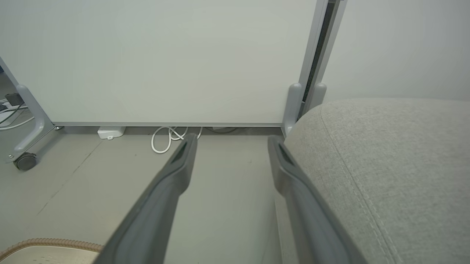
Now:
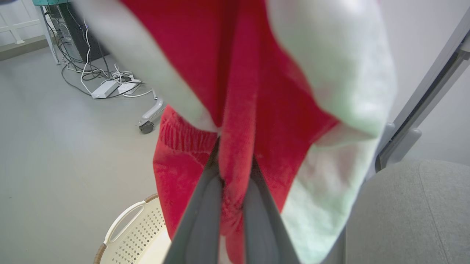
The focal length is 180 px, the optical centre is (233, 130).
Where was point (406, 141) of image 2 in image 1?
[315, 98]
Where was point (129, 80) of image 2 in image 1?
[4, 108]
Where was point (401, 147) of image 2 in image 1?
[313, 106]
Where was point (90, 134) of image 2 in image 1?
out of view
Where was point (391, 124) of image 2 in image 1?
[297, 84]
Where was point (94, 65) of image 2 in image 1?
out of view
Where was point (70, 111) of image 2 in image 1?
out of view
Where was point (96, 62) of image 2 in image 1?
out of view
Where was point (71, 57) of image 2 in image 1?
out of view
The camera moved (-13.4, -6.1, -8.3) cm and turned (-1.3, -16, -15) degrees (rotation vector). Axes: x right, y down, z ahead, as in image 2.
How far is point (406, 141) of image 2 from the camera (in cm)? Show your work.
In image 1: (315, 98)
Lens distortion: too large to triangulate
Depth ≈ 58.7 cm
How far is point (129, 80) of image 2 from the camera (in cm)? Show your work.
In image 1: (4, 108)
Lens distortion: too large to triangulate
Depth ≈ 123.8 cm
